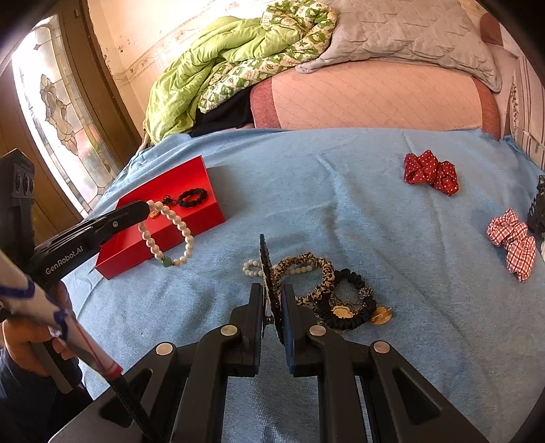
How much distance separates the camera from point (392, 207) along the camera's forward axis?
0.230 meters

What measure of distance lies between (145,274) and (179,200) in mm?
155

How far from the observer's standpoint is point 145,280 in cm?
25.2

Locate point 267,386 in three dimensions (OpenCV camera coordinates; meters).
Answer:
(-0.001, 0.114, 0.128)

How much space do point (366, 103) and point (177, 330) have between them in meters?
0.605

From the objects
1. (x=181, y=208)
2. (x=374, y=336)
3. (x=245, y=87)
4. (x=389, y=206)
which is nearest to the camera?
(x=374, y=336)

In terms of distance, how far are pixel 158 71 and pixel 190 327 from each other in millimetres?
1241

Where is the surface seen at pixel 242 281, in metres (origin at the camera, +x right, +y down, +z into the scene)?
(-0.028, 0.049, 0.214)

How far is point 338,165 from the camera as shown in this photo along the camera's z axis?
0.325 metres

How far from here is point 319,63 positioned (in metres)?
0.403

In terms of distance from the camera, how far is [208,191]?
372 mm

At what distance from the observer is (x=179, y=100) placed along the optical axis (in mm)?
570

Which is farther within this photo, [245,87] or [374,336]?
[245,87]

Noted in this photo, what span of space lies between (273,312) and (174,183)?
0.435m

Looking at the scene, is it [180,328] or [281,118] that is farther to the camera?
[281,118]

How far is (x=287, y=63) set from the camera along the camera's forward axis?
0.443 meters

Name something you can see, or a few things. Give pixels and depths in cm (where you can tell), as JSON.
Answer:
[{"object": "leopard scrunchie", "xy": [307, 269], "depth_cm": 20.3}, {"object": "red dotted scrunchie", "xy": [431, 172], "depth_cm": 21.0}, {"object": "blue blanket", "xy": [341, 204], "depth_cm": 25.8}, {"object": "red checked scrunchie", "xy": [513, 240]}, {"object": "black flat hair clip", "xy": [269, 273]}, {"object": "bracelet", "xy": [167, 235]}]

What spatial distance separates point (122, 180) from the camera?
25.61 inches
